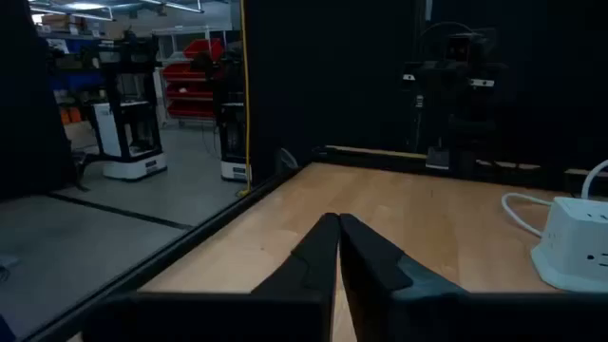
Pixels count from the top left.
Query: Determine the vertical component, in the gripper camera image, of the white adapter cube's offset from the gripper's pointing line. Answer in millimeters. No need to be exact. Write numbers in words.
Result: One hundred forty-three millimetres down
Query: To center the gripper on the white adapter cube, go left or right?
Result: Right
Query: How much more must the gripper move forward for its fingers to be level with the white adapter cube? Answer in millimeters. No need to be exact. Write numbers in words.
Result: One hundred ninety-eight millimetres
